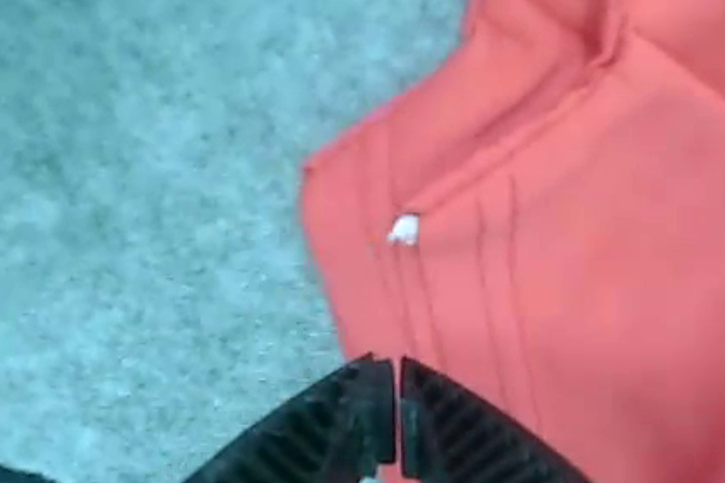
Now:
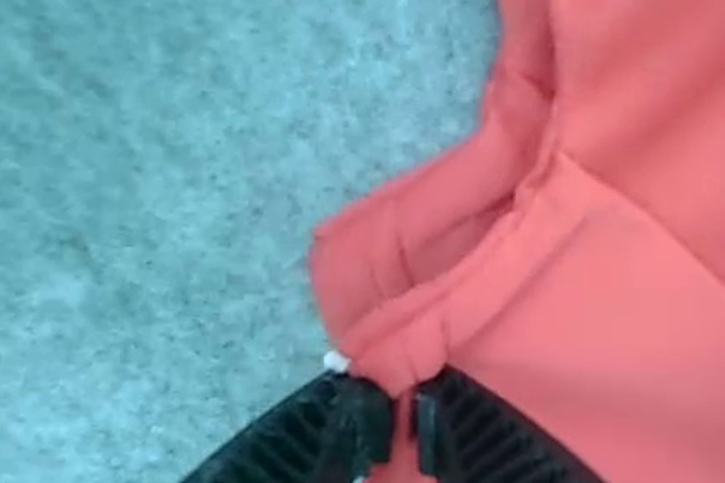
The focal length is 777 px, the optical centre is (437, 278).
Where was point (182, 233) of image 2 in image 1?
[157, 153]
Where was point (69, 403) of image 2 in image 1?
[40, 333]
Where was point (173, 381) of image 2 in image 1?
[145, 310]
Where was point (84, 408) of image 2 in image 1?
[55, 339]
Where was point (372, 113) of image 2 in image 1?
[348, 29]
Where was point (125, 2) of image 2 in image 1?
out of view
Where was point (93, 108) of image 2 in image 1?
[69, 20]
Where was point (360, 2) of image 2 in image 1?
out of view
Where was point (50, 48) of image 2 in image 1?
out of view
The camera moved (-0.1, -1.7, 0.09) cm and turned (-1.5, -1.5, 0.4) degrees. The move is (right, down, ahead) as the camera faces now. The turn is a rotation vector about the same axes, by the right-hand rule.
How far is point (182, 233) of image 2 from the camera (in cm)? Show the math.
In image 1: (157, 153)
Lens distortion: small
Without the rotation = (157, 153) rotated by (1.5, 1.5, -0.4) degrees = (178, 135)
Disparity in y = 135 - 233 = -98 px
Pixels from centre = 135 - 278 = -143 px
Depth = (focal length * move down - pixels from centre * move ahead) / disparity = (777 * (-1.7) - (-143) * 0.09) / (-98) = (-1320.9 - (-12.87)) / (-98) = -1308.03 / (-98) = 13.3 cm
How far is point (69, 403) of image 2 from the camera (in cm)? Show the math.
In image 1: (40, 333)
Lens distortion: small
Without the rotation = (40, 333) rotated by (1.5, 1.5, -0.4) degrees = (66, 315)
Disparity in y = 315 - 403 = -88 px
Pixels from centre = 315 - 278 = 37 px
Depth = (focal length * move down - pixels from centre * move ahead) / disparity = (777 * (-1.7) - 37 * 0.09) / (-88) = (-1320.9 - 3.33) / (-88) = -1324.23 / (-88) = 15.0 cm
